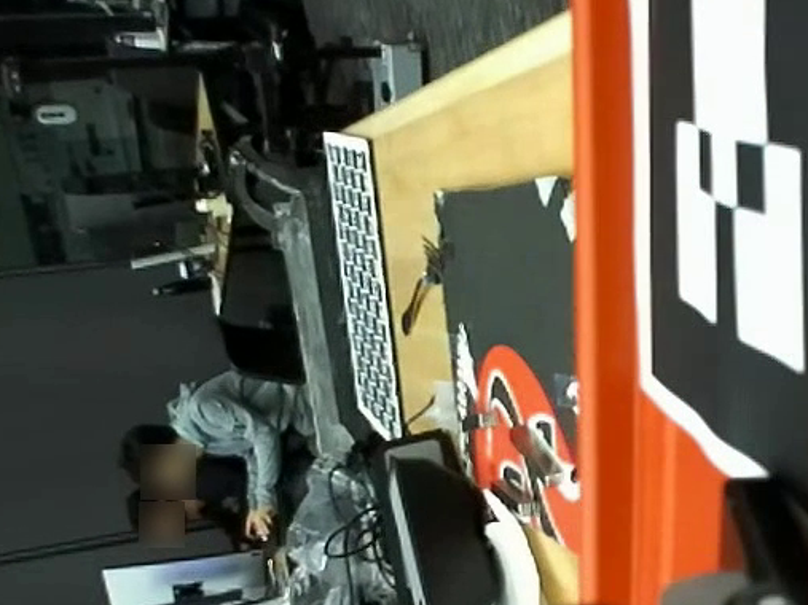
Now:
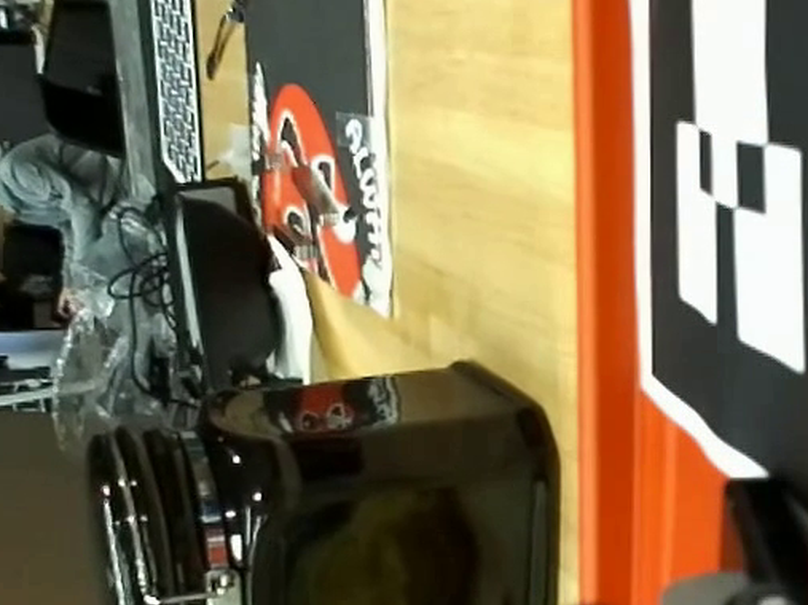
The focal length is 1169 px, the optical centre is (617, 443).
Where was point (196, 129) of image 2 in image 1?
[393, 381]
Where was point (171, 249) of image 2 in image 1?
[383, 504]
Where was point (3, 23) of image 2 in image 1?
[184, 274]
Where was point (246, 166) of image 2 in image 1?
[453, 421]
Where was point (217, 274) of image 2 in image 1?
[433, 530]
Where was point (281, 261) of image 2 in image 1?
[498, 514]
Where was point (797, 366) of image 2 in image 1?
moved
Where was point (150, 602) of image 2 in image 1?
out of view
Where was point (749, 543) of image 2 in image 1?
on the gripper
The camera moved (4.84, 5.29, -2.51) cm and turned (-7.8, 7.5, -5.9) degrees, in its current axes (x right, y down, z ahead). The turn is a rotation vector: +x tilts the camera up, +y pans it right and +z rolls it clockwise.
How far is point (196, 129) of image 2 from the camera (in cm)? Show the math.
Same point in image 1: (393, 381)
Lens distortion: small
Without the rotation = (393, 381) rotated by (7.8, -7.5, 5.9) degrees = (240, 182)
Shift in y = 182 - 129 = 53 px
Pixels from centre = 182 - 443 = -261 px
Depth = (focal length · move down - pixels from centre · move ahead) / shift = (1169 · 5.29 - (-261) · (-2.51)) / 53 = (6184.01 - 655.11) / 53 = 5528.9 / 53 = 104.3 cm
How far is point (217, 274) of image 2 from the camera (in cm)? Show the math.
Same point in image 1: (433, 530)
Lens distortion: small
Without the rotation = (433, 530) rotated by (7.8, -7.5, 5.9) degrees = (272, 343)
Shift in y = 343 - 274 = 69 px
Pixels from centre = 343 - 443 = -100 px
Depth = (focal length · move down - pixels from centre · move ahead) / shift = (1169 · 5.29 - (-100) · (-2.51)) / 69 = (6184.01 - 251) / 69 = 5933.01 / 69 = 86.0 cm
